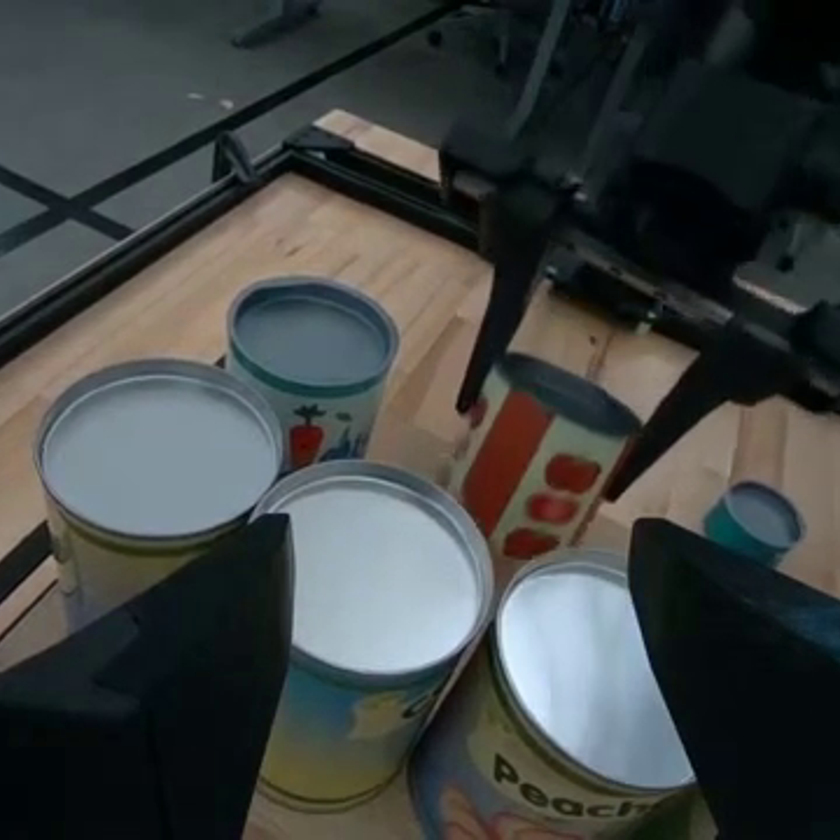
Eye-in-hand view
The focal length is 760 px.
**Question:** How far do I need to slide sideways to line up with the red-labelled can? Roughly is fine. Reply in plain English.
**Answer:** The sideways correction needed to align the end effector with the red-labelled can is 4cm right.

